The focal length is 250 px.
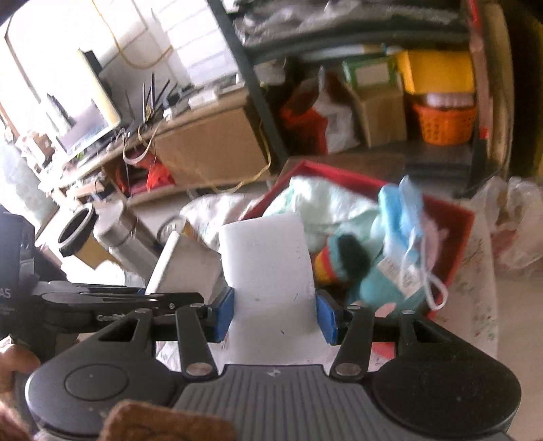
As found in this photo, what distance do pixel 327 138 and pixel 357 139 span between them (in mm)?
98

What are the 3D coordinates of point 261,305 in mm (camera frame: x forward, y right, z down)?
(132, -6, 37)

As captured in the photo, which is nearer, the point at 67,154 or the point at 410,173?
the point at 410,173

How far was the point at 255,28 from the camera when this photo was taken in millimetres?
410

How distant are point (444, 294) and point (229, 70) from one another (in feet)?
3.152

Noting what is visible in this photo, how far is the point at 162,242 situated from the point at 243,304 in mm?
244

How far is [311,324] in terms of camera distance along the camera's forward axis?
130 millimetres

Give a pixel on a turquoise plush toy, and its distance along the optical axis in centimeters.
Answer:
(370, 282), 22.5 centimeters

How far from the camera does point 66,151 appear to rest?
1240mm

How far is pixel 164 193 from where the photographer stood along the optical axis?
98.0 cm

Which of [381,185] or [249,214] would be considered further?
[249,214]

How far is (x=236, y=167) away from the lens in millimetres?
766

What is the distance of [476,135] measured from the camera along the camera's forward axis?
425 mm

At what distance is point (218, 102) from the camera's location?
650 mm

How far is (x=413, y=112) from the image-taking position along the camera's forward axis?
1.901 ft

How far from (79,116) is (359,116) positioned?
4.749 ft

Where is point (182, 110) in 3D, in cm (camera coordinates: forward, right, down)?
(73.4, -30.3, -42.1)

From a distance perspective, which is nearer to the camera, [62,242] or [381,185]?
[381,185]
